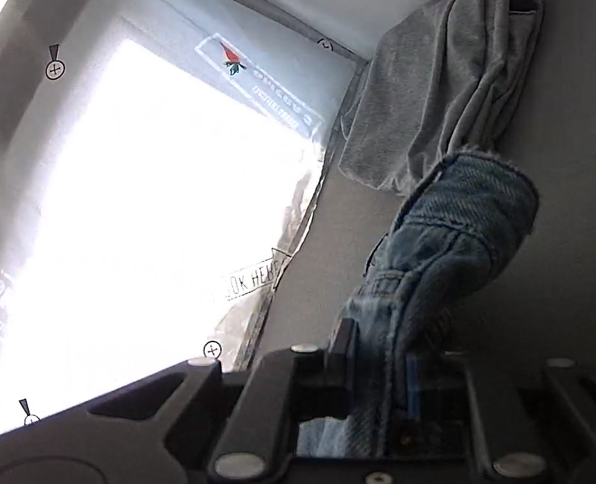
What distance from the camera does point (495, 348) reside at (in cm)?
30.8

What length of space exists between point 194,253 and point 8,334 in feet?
0.985

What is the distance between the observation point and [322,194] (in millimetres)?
692

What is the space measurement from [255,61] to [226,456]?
26.32 inches

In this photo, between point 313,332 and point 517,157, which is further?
point 313,332

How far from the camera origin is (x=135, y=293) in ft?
2.117

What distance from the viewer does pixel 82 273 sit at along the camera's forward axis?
610 millimetres

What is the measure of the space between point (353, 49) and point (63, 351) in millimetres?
625

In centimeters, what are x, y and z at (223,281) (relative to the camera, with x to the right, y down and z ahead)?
(-11.0, 5.8, 70.3)

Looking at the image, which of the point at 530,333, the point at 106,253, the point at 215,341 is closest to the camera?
the point at 530,333

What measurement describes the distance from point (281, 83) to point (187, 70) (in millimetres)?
144

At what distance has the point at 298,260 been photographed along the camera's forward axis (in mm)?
676

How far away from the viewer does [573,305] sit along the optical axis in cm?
26.2

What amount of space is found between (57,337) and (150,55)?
405 millimetres

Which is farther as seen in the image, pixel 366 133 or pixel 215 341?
pixel 215 341

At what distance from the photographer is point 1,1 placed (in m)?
0.525

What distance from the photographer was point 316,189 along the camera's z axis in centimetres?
70.3

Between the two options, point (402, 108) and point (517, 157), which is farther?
point (402, 108)

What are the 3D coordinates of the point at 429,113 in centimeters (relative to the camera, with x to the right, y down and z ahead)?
(12.0, -11.9, 42.0)

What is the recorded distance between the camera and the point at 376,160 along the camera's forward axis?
0.507 meters

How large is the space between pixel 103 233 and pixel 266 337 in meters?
0.268

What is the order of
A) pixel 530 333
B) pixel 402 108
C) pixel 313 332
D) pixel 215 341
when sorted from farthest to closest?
pixel 215 341
pixel 313 332
pixel 402 108
pixel 530 333

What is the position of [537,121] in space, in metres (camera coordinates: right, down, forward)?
(0.193, -0.098, 0.348)
